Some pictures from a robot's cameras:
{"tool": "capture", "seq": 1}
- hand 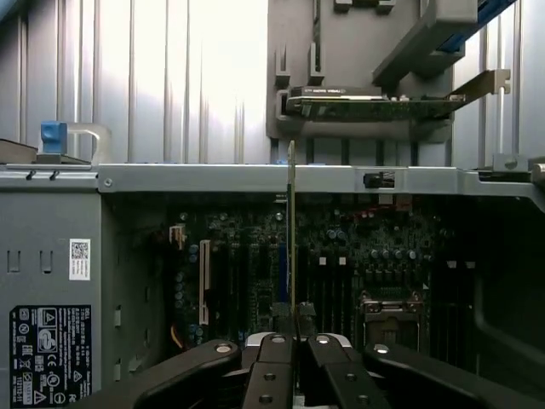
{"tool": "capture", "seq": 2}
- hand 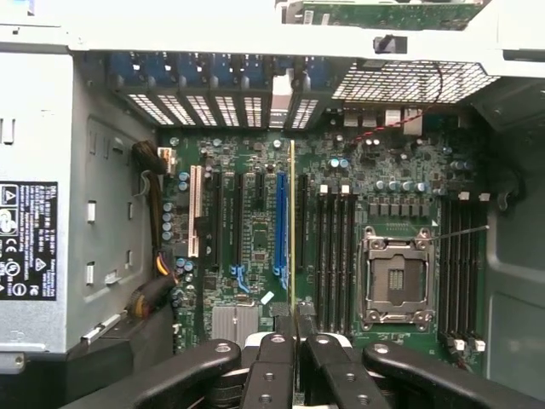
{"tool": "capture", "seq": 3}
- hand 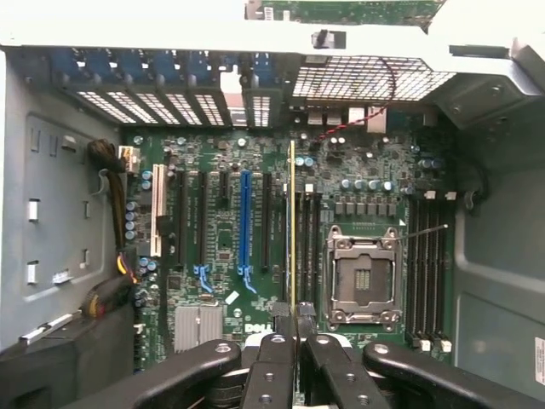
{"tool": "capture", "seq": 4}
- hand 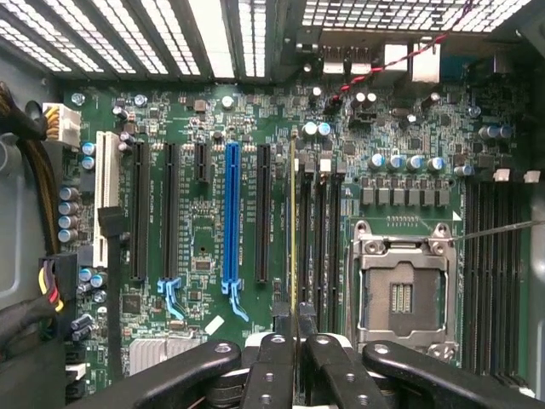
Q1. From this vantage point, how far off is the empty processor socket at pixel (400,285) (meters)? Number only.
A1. 0.227

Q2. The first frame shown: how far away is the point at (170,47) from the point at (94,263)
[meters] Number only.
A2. 0.267

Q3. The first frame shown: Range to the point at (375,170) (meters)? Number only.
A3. 0.209

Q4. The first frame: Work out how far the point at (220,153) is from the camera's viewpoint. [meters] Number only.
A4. 0.371

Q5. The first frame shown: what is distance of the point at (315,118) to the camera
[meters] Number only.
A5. 0.343

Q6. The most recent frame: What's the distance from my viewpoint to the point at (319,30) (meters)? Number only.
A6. 0.195

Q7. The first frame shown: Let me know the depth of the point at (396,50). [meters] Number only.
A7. 0.308

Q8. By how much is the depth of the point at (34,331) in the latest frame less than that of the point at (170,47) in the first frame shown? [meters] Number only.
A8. 0.184

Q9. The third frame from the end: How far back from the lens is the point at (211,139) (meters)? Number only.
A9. 0.328

